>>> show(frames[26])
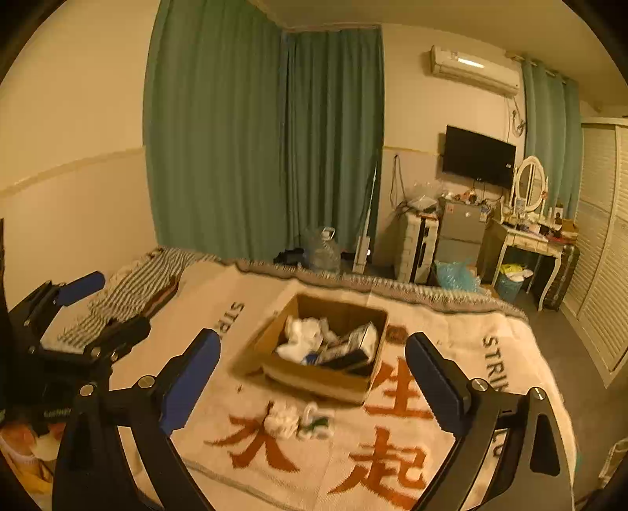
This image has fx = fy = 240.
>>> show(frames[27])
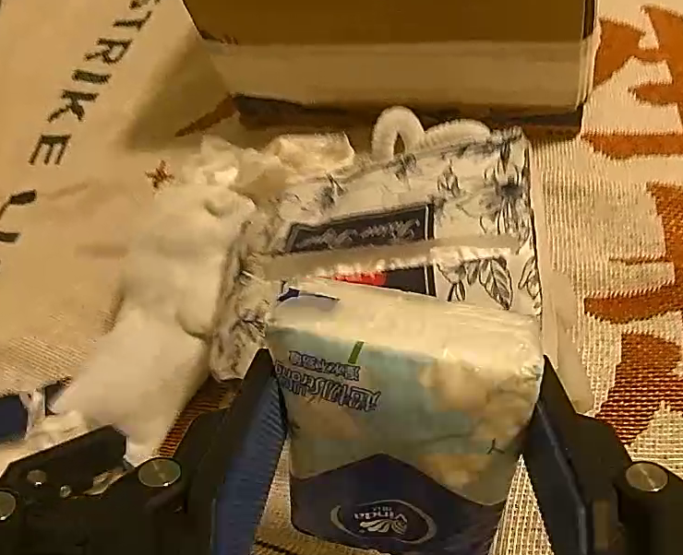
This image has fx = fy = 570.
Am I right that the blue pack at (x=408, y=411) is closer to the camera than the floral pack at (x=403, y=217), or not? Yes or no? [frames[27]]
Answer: Yes
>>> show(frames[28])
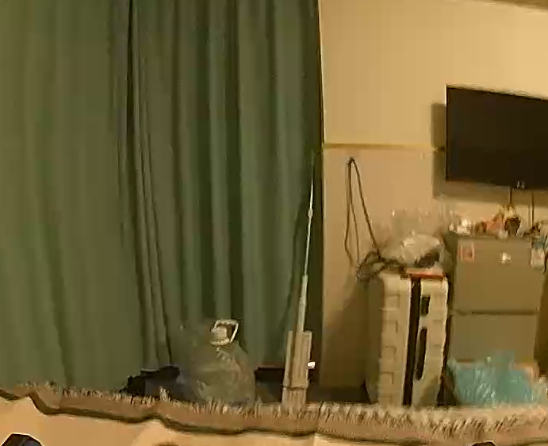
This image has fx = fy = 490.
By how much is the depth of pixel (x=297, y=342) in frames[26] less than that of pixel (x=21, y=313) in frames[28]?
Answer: 948 millimeters
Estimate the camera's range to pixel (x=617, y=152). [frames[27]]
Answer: 276 millimeters
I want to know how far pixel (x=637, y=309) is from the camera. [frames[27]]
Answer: 216 millimeters
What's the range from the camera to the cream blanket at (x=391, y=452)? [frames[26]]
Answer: 305 millimeters
